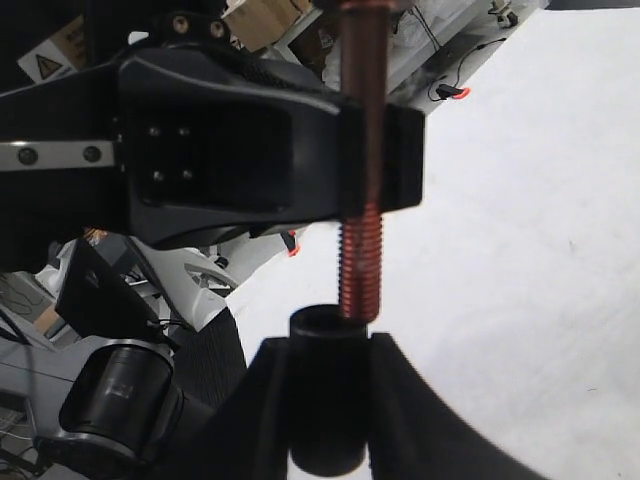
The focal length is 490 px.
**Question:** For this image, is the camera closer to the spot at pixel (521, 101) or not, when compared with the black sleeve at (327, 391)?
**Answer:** no

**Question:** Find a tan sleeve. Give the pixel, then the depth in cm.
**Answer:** not in this picture

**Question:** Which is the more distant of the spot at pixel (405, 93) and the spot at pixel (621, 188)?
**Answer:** the spot at pixel (405, 93)

